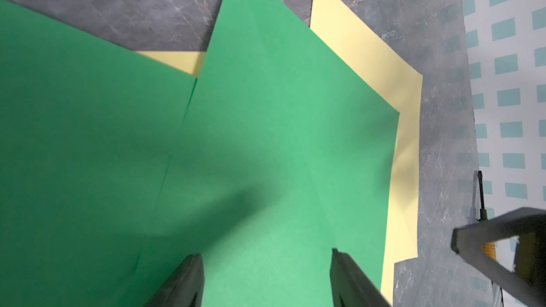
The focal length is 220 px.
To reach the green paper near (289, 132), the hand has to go right.
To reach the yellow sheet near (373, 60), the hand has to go right.
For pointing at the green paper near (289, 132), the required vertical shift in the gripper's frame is up.
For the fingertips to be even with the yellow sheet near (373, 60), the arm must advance 14.3 centimetres.
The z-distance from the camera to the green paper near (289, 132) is 13.0 centimetres.
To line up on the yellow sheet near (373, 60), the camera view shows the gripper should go up.
